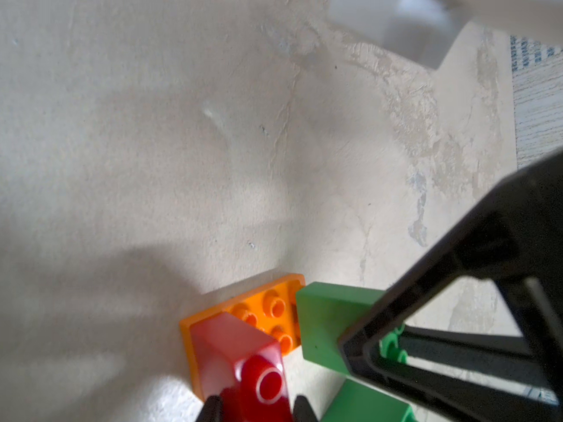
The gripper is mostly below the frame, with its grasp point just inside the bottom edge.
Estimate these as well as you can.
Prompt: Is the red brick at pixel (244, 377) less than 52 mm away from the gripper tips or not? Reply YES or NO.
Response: YES

